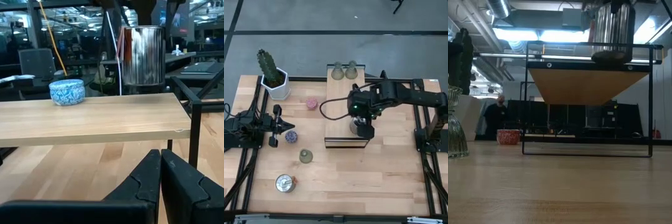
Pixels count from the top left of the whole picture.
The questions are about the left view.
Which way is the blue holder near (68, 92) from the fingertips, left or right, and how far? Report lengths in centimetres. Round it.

left: 14cm

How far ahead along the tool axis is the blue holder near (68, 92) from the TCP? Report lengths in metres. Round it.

0.27m

